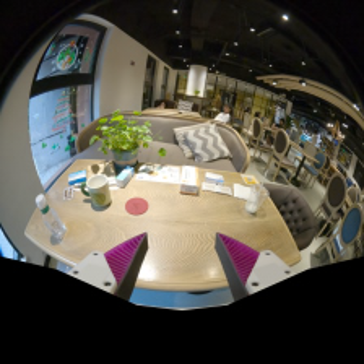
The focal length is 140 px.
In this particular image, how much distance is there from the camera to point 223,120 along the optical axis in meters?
2.79

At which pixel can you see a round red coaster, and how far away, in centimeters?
[137,205], 51.2 centimeters

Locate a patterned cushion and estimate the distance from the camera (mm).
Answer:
[205, 143], 1367 mm

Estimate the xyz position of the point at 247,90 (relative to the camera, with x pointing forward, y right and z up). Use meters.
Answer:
(4.806, 2.902, 4.046)

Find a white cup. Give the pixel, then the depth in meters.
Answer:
(252, 199), 0.530 meters

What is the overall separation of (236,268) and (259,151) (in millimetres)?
4284

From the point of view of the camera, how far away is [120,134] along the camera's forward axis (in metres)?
0.57

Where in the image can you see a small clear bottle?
(44, 210)

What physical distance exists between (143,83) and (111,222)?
3732mm

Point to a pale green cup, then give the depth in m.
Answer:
[98, 194], 0.430 m

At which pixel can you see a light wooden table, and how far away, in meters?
(182, 224), 0.468 meters

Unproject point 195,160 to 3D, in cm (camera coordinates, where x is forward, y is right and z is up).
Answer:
(135.1, 13.0, 20.6)

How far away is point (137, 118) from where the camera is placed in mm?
1504

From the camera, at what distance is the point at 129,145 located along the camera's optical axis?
0.59 meters

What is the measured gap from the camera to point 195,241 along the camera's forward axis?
1.377ft

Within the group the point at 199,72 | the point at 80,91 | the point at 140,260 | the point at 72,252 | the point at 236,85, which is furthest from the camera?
the point at 236,85

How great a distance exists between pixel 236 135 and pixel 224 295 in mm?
1527

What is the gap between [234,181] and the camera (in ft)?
2.45

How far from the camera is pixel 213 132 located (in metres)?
1.43

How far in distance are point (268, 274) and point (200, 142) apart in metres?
1.39

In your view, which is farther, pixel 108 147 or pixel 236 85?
pixel 236 85

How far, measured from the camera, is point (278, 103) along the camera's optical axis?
4685 millimetres

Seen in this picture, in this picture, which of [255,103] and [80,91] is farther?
[255,103]
